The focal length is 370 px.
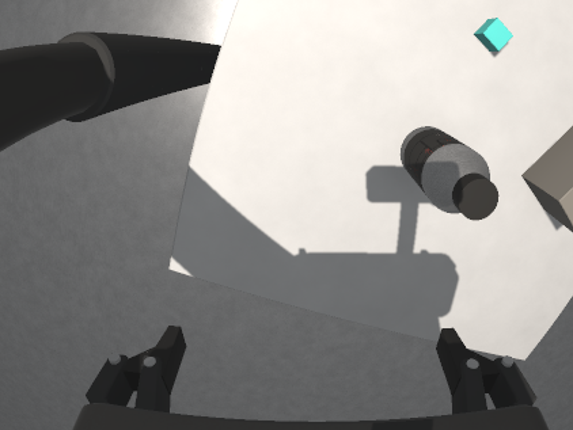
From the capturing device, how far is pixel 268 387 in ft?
5.89

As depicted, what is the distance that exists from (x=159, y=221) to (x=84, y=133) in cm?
47.4

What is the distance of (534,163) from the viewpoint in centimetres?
33.1

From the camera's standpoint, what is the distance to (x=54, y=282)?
63.69 inches

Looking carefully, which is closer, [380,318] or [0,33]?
[380,318]

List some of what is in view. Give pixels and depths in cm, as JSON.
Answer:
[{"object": "bottle", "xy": [450, 172], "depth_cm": 24.2}, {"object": "cube", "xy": [493, 34], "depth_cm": 26.9}]

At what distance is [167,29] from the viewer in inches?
45.55

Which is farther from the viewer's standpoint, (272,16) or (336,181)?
(336,181)

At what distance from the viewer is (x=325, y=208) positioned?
370 millimetres

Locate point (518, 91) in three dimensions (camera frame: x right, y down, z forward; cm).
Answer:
(22.4, -12.8, 30.6)

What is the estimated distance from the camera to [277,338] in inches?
65.11

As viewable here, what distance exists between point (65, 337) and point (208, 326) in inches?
35.45

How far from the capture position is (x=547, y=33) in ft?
0.91

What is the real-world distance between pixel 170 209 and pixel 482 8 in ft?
4.33

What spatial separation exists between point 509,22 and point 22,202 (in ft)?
6.11

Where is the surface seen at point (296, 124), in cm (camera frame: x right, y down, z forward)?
(0.8, -8.4, 33.9)

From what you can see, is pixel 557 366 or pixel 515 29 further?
pixel 557 366

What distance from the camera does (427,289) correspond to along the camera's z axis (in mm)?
402
